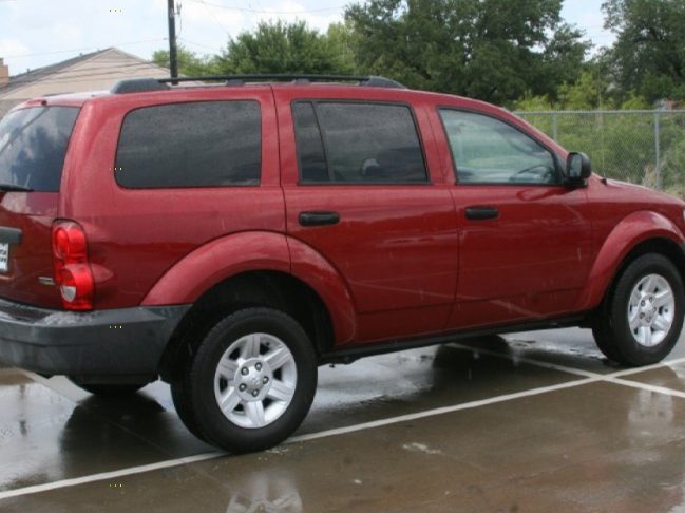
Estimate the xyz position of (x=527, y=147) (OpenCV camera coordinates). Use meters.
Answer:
(1.24, -0.73, 6.80)

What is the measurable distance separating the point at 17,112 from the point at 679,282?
4.74 m

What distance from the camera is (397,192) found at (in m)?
6.05

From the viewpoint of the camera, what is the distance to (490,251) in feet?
21.0

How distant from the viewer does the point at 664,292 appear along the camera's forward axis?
7.37m

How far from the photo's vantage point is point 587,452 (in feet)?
17.9

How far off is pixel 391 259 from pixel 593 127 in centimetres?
1486

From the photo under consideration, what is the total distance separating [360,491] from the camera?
4.95 m

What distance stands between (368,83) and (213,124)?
3.98ft

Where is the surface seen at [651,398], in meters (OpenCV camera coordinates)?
(1.99, 0.91, 6.50)

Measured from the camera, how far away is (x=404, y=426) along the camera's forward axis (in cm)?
607

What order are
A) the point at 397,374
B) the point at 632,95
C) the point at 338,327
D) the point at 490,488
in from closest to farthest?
the point at 490,488 < the point at 338,327 < the point at 397,374 < the point at 632,95

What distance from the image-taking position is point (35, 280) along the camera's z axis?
5239mm

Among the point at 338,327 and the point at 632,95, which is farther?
the point at 632,95

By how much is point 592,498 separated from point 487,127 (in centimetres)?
275

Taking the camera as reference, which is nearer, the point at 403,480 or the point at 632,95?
the point at 403,480

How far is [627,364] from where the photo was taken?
24.0 feet

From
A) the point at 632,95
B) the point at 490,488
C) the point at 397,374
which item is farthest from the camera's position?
the point at 632,95

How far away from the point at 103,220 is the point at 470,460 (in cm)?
230

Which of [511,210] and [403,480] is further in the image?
[511,210]

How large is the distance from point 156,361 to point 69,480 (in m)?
0.78

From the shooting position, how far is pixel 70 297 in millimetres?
5039

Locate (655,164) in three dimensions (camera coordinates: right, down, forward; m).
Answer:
(6.29, -1.85, 20.38)
